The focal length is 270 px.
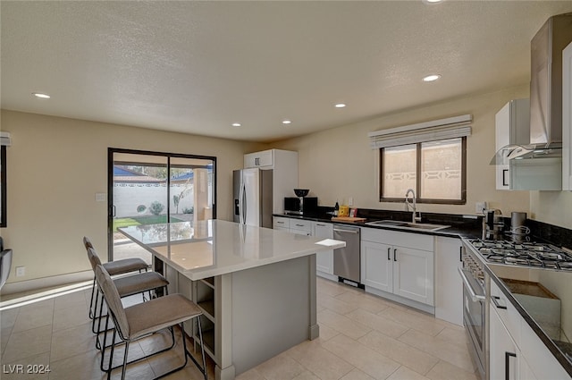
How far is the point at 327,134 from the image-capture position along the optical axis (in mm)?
4762

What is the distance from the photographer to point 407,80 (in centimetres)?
257

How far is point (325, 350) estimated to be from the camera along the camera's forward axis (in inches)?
87.3

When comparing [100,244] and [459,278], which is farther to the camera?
[100,244]

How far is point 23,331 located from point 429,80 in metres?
4.52

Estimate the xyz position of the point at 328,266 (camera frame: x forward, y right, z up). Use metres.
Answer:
(3.91, 0.61, -1.10)

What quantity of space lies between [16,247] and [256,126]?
3682 millimetres

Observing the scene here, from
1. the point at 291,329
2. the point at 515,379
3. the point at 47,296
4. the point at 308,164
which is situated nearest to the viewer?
the point at 515,379

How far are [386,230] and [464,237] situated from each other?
2.94 ft

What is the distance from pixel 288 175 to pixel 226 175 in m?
1.31

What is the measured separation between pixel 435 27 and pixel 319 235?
2905mm

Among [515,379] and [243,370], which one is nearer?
[515,379]

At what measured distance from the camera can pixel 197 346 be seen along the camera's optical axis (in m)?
2.23

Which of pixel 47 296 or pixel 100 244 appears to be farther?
pixel 100 244

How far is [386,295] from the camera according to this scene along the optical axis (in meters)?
3.28

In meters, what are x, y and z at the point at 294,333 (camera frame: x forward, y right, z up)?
(2.27, 0.07, -1.21)

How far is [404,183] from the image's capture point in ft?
12.3

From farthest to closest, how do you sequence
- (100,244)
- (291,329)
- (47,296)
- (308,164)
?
(308,164), (100,244), (47,296), (291,329)

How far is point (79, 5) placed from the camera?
1.52 m

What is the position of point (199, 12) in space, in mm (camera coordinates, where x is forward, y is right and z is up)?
(1565, -500, 1030)

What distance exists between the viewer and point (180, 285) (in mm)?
2453

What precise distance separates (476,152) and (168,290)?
3.68m

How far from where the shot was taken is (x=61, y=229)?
387 cm
